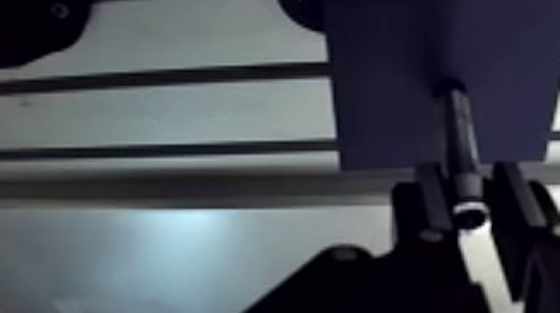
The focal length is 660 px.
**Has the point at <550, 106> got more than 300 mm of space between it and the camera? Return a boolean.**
False

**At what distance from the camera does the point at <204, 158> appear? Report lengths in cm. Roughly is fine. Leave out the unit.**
34

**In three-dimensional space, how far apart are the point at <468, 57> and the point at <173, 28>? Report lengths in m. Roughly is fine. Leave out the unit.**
0.14

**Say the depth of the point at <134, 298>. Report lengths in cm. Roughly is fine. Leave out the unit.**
44

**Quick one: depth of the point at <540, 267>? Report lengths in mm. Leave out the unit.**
124

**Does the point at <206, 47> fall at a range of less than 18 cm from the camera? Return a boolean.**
False

